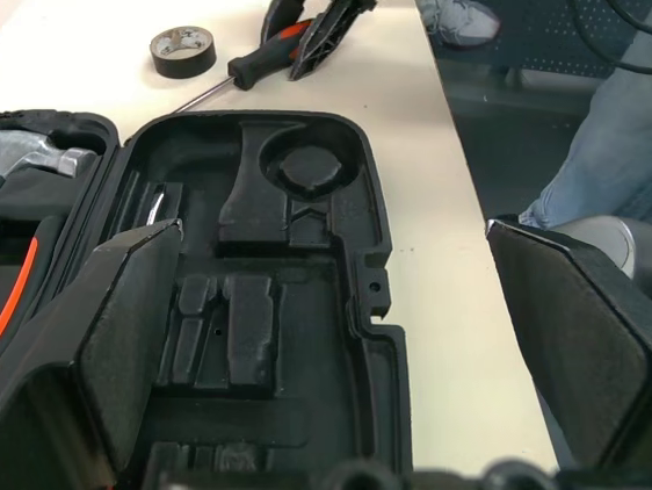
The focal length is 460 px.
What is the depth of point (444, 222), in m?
0.249
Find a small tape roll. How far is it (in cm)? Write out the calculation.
Pixel: (181, 51)
Edge pixels: (153, 58), (213, 46)
Size in pixels = √((213 - 153)² + (58 - 46)²) = 61 px
True size ≈ 4.6 cm
Distance from the camera = focal length · true size / size in pixels = 460 · 4.6 / 61 = 34.7 cm
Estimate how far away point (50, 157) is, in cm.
26.3
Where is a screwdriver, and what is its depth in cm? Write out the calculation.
Pixel: (274, 55)
Edge pixels: (237, 58), (253, 85)
Size in pixels = √((253 - 237)² + (85 - 58)²) = 31 px
True size ≈ 2.2 cm
Distance from the camera = focal length · true size / size in pixels = 460 · 2.2 / 31 = 32.6 cm
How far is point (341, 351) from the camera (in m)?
0.199
